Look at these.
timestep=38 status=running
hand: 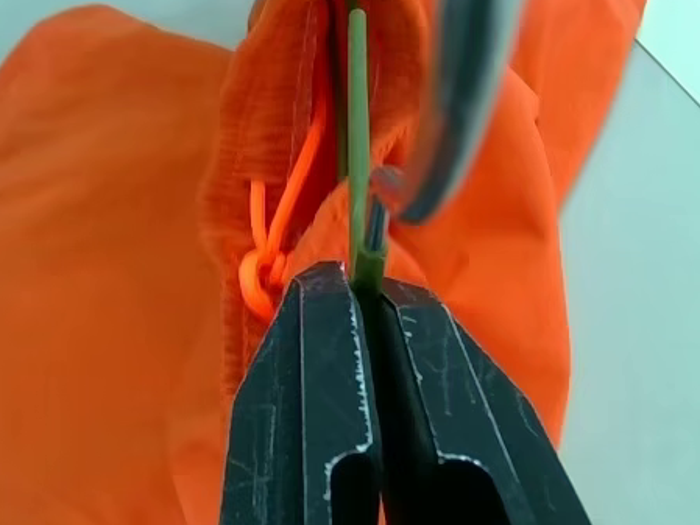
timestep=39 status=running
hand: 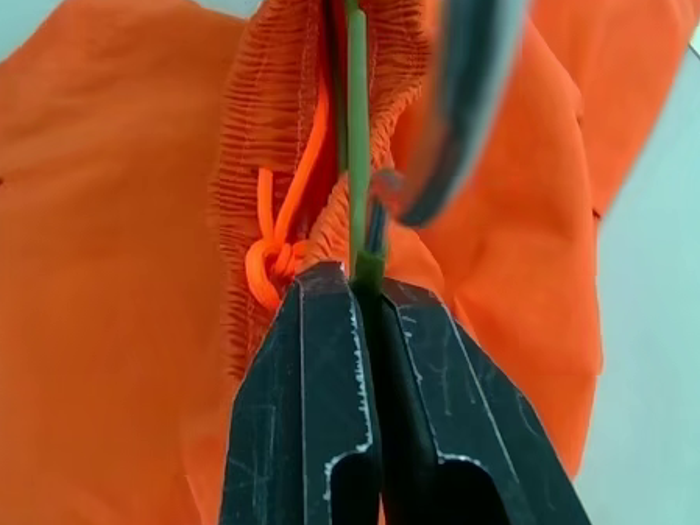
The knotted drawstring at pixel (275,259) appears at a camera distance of 14.3 cm.
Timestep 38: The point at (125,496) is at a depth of 18.8 cm.
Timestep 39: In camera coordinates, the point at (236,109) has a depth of 14.5 cm.
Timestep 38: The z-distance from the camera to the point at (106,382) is 20.5 cm.
